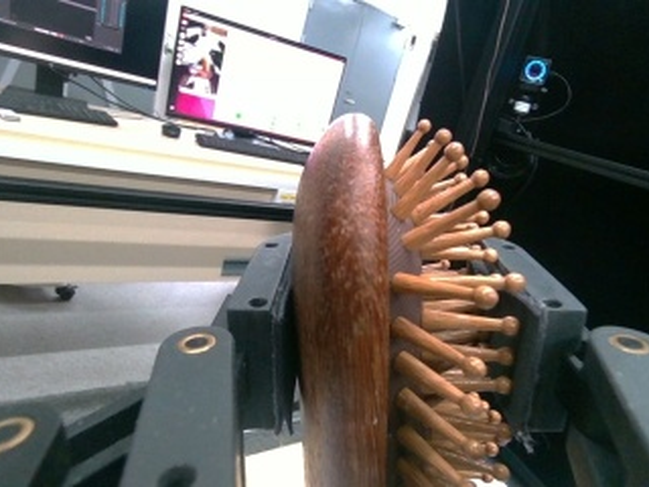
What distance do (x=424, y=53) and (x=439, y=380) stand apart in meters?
5.492

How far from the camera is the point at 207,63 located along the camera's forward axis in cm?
153.0

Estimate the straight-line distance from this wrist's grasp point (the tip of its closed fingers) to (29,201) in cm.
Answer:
94.2

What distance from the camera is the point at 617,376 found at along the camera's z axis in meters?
0.064

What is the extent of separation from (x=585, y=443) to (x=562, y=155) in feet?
4.179

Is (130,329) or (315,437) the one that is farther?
(130,329)

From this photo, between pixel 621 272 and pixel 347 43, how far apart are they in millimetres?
4313

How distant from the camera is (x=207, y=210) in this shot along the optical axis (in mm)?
1038

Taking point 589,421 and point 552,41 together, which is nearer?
point 589,421

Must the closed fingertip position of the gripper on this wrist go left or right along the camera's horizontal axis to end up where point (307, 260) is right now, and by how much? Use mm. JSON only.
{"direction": "left", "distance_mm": 17}

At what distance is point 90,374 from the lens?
142.5cm

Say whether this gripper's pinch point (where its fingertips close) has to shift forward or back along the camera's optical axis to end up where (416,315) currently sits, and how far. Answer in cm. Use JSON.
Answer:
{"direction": "back", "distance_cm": 2.3}

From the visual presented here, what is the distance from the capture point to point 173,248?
4.590 feet

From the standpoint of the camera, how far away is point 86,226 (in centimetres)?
124.5

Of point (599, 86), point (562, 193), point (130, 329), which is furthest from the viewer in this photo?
point (130, 329)

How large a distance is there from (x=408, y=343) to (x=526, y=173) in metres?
1.409

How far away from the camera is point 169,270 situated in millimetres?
1427

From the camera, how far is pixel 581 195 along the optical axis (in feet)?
3.883

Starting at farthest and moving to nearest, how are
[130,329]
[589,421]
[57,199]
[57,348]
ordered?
[130,329] > [57,348] > [57,199] > [589,421]

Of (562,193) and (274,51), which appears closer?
(562,193)

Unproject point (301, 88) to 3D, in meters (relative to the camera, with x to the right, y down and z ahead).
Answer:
(-0.087, -0.591, 1.677)

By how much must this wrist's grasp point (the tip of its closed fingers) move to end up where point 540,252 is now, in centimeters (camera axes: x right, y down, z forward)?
(64.4, 2.0, 119.7)

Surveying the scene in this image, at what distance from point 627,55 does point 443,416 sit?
1337 mm

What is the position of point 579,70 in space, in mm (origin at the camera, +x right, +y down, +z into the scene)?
(708, -483, 1188)

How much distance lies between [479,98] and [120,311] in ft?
4.996

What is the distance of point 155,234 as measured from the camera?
4.428ft

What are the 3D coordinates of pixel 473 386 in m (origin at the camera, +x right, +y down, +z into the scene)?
(0.030, 0.029, 0.087)
